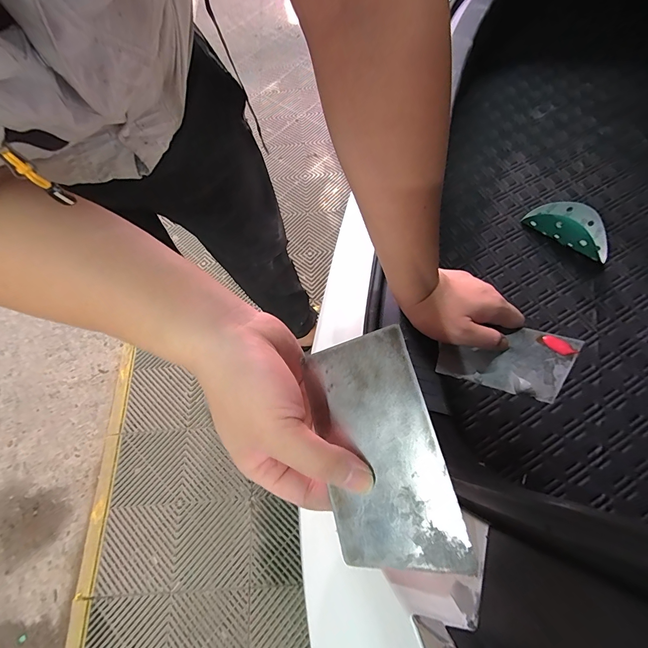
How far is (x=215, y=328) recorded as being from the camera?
8.30 inches

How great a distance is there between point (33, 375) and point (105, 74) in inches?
49.58

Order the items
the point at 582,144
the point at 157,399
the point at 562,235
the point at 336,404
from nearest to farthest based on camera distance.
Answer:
the point at 336,404 → the point at 562,235 → the point at 582,144 → the point at 157,399

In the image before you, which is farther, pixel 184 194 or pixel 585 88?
pixel 585 88

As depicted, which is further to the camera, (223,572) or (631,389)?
(223,572)

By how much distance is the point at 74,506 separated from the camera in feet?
3.235

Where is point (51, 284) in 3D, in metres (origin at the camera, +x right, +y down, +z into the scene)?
(-0.189, -0.027, 0.241)

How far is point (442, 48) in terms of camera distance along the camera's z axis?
8.37 inches

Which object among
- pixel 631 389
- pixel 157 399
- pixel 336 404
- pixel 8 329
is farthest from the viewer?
pixel 8 329

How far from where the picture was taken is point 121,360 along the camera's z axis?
3.802 ft

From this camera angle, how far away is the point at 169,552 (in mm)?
916

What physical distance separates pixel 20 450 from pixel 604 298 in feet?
5.009

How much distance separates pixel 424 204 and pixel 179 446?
1.011 meters

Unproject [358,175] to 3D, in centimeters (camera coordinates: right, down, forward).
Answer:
(2.8, -12.1, 28.2)

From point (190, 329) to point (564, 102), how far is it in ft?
2.988

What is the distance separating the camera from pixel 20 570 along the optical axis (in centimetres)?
93.3

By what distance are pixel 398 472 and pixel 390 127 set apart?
8.84 inches

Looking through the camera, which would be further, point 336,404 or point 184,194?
point 184,194

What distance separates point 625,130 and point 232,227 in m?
0.790

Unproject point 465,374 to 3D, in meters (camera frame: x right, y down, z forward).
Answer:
(0.147, 0.053, 0.362)

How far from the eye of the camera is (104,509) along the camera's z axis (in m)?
0.970

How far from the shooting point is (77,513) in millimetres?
978

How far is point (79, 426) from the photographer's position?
108.7cm
